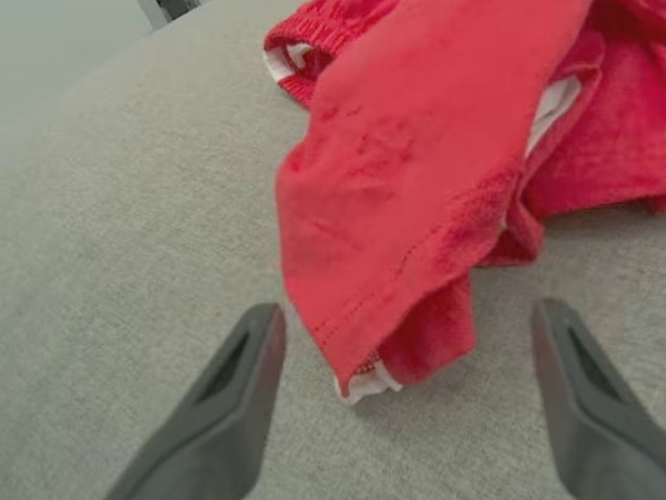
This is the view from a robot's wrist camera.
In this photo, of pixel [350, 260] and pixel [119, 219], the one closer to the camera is pixel [350, 260].
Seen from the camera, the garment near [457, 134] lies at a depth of 16.4 centimetres.
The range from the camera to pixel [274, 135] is 33.7 centimetres.
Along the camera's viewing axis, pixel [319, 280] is 18.4 centimetres out.
